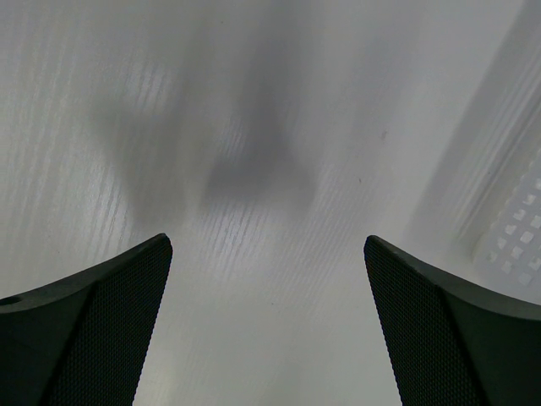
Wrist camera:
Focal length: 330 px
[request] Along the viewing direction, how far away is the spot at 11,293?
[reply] The distance from the camera to the spot at 11,293 is 16.7 centimeters.
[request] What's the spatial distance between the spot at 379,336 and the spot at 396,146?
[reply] Taking depth into account, the spot at 379,336 and the spot at 396,146 are 14.2 centimeters apart.
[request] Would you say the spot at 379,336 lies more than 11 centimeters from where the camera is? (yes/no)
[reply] Yes.
